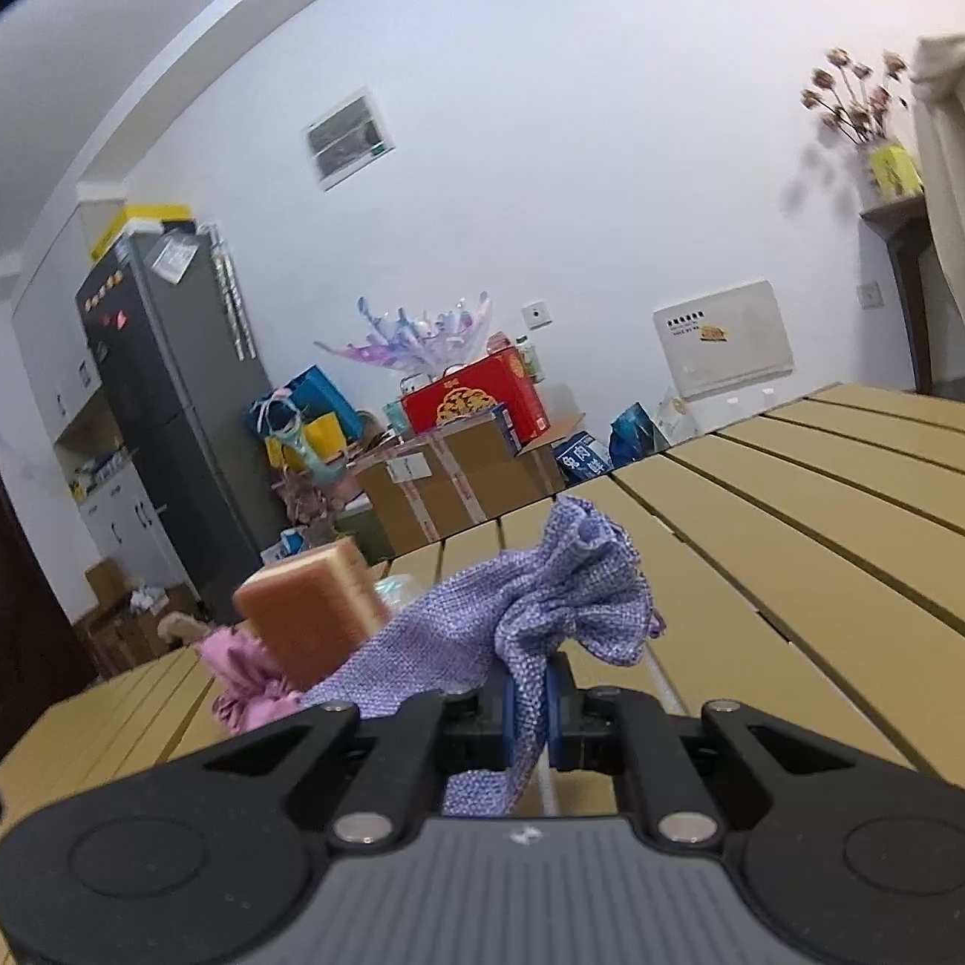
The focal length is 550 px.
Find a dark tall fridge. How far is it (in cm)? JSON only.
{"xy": [177, 376], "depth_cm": 177.7}
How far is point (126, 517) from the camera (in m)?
2.529
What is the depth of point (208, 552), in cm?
207.5
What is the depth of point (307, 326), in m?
2.117
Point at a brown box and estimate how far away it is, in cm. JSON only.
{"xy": [462, 473], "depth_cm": 153.3}
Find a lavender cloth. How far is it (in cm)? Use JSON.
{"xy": [516, 604], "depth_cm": 14.1}
